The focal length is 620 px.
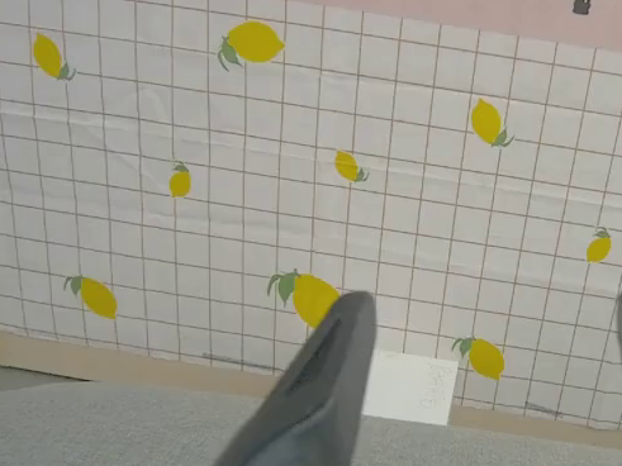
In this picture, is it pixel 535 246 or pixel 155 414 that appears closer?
pixel 155 414

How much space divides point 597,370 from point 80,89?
83.1cm

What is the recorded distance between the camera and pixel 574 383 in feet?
2.860

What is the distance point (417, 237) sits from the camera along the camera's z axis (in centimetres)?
88.0

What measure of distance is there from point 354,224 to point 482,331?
24.4 centimetres

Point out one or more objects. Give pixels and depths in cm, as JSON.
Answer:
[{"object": "lemon-print panel", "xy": [421, 163], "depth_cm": 84.7}]

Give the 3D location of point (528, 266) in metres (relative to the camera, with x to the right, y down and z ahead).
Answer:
(0.302, 0.045, 0.843)

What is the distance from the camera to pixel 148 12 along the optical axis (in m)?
0.894

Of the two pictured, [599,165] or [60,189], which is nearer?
[599,165]

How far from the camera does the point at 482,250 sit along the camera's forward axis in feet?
2.808

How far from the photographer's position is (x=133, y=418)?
0.439 meters

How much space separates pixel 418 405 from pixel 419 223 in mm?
251

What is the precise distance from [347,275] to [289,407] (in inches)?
33.04

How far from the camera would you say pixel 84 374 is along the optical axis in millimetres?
1123

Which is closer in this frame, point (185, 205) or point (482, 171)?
point (482, 171)

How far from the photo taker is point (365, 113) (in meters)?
0.850

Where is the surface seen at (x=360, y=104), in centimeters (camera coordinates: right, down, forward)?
(6.6, -17.2, 84.9)

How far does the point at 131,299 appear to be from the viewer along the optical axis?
104.6 centimetres
